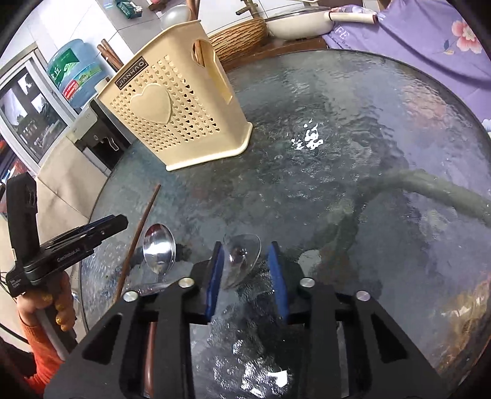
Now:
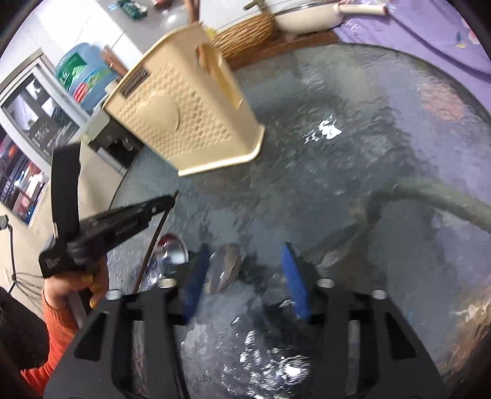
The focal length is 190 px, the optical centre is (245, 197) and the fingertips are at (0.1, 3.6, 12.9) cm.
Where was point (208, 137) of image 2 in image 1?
[198, 131]
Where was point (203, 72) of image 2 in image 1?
[199, 66]
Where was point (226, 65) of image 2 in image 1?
[219, 62]
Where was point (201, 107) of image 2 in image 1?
[193, 100]
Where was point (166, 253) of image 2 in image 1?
[153, 243]
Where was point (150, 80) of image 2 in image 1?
[147, 71]
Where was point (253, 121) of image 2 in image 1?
[242, 117]
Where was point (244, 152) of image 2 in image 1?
[232, 146]
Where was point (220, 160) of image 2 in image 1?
[208, 154]
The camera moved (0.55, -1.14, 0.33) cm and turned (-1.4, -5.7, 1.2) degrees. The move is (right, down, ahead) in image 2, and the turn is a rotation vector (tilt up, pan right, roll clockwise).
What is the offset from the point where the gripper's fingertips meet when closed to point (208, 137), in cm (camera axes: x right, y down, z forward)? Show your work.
In image 1: (198, 131)
Lens distortion: small
Corrected for the turn = (198, 131) rotated by (1.4, 5.7, -1.2) degrees = (216, 128)
Disparity in y = 128 - 137 = -9 px, too small to triangulate
Estimated depth ~ 19.2 cm
Right of the camera ~ -4.0 cm
Down from the camera ~ -6.4 cm
From the fingertips = (right, down, depth) - fingertips = (-4.0, -6.4, 19.2) - (0.1, 3.6, 12.9) = (-4.1, -10.0, 6.3) cm
Between the fingers? no
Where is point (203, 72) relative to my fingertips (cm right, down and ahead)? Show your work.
In image 1: (199, 66)
Lens distortion: too large to triangulate
Estimated depth ~ 13.1 cm
Right of the camera ~ -3.5 cm
Down from the camera ~ -10.6 cm
From the fingertips = (right, down, depth) - fingertips = (-3.5, -10.6, 13.1) - (0.1, 3.6, 12.9) = (-3.6, -14.2, 0.2) cm
Between the fingers? no
